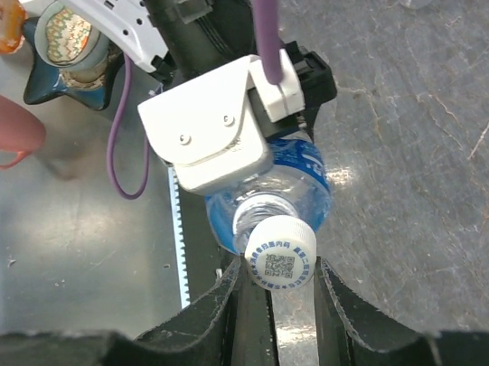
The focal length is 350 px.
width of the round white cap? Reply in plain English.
Close to 27 millimetres.

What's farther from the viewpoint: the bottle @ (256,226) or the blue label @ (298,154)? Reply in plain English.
My answer is the blue label.

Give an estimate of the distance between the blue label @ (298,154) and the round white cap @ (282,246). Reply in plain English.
Roughly 67 millimetres.

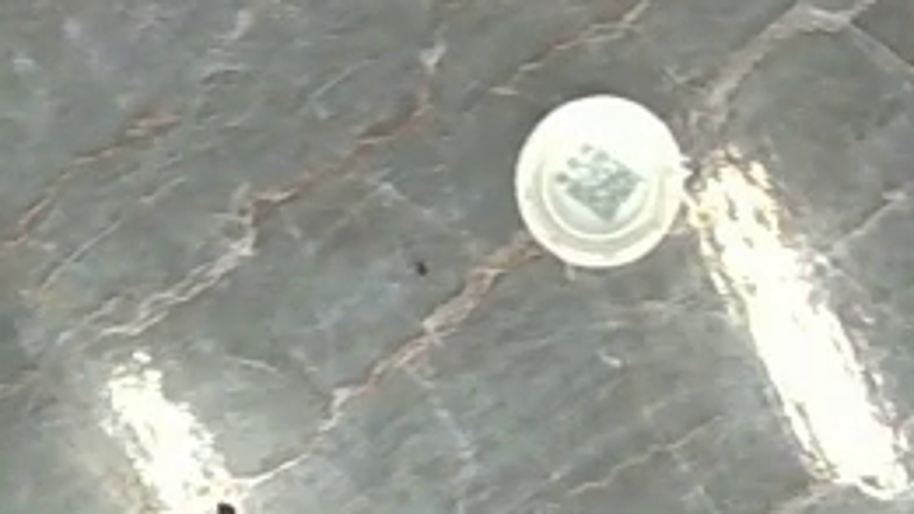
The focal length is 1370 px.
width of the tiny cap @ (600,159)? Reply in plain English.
Close to 32 millimetres.

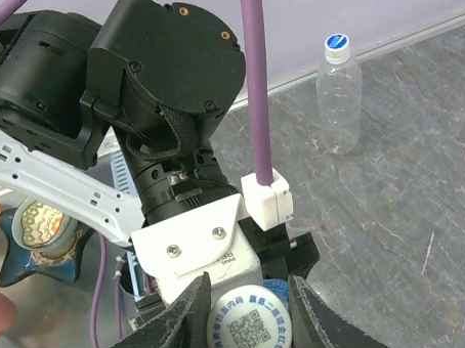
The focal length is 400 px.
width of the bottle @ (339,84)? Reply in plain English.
Close to 61 millimetres.

